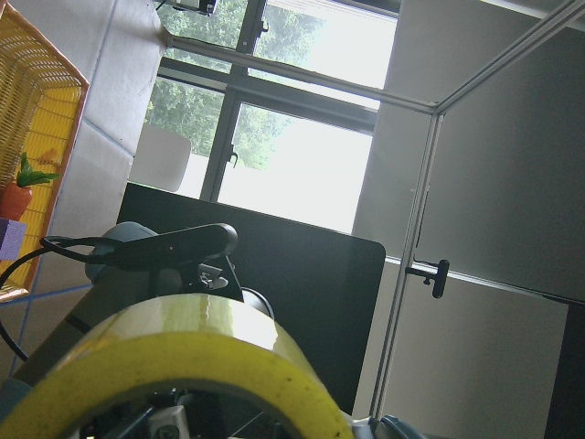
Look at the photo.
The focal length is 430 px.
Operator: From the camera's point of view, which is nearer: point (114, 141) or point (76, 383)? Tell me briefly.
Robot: That would be point (76, 383).
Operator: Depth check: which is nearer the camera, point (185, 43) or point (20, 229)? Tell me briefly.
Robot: Point (20, 229) is nearer the lens.
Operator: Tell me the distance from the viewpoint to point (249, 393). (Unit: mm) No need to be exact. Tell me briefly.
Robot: Estimated at 177 millimetres.
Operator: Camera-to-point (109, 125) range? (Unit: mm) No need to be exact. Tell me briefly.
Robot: Depth: 1087 millimetres.
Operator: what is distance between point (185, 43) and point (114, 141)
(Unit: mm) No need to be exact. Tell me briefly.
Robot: About 421 millimetres, straight-line.
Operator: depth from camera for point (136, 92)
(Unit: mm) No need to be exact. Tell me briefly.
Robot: Its depth is about 1223 millimetres.
